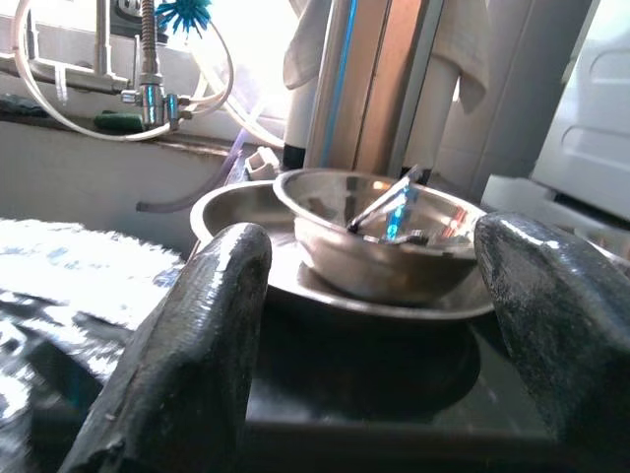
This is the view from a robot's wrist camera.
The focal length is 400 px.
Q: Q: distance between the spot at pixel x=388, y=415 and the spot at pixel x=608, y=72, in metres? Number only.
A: 0.479
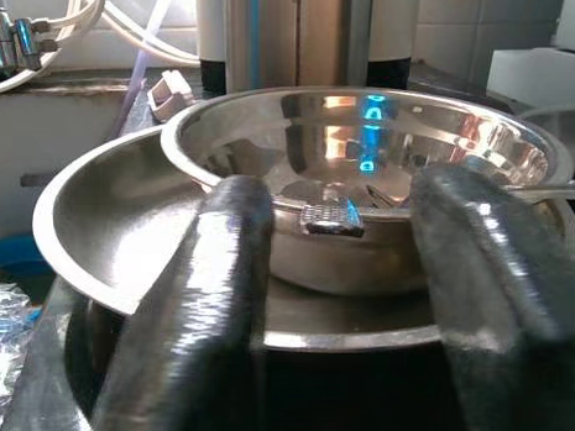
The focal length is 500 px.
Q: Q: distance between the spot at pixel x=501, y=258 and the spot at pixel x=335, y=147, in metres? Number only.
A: 0.163
